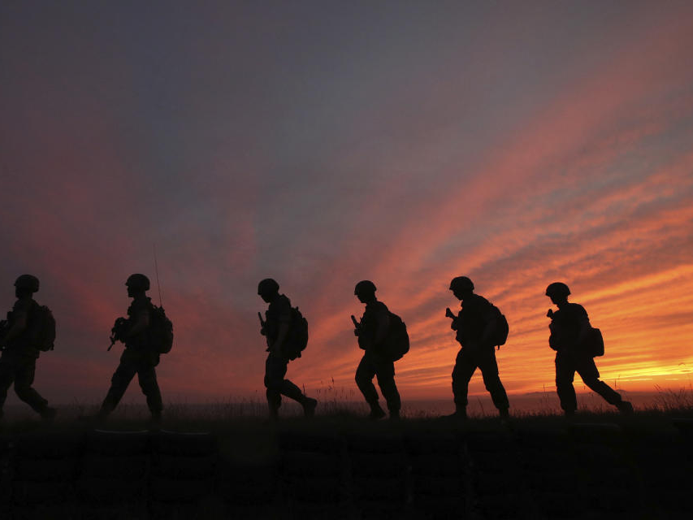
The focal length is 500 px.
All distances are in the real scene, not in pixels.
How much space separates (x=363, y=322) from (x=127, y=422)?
4.23 m

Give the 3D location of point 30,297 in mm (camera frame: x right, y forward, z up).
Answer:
(-5813, 9081, -697)

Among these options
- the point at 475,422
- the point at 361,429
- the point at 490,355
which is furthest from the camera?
the point at 490,355

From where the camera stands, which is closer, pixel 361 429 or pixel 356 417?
pixel 361 429

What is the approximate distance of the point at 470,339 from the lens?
9.34 m

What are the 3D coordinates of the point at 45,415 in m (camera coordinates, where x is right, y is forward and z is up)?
(-5.19, 8.53, -2.69)

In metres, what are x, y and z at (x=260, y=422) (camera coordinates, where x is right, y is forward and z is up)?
(-1.28, 7.42, -2.41)

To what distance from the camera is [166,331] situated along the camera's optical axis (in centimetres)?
887

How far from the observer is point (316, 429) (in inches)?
220

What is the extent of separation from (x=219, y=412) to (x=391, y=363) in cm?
324

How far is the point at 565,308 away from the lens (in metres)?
9.73

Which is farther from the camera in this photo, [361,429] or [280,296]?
[280,296]

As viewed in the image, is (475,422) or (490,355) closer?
(475,422)

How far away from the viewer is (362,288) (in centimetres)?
925

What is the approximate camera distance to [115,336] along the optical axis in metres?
8.80

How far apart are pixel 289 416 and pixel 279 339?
1351 millimetres

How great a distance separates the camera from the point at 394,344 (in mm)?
9009

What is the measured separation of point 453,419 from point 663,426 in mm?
3404

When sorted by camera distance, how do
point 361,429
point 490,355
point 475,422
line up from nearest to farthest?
point 361,429 → point 475,422 → point 490,355

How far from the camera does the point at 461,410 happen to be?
921 centimetres

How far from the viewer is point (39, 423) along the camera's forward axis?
285 inches

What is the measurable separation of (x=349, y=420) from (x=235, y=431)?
8.25 ft

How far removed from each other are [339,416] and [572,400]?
175 inches
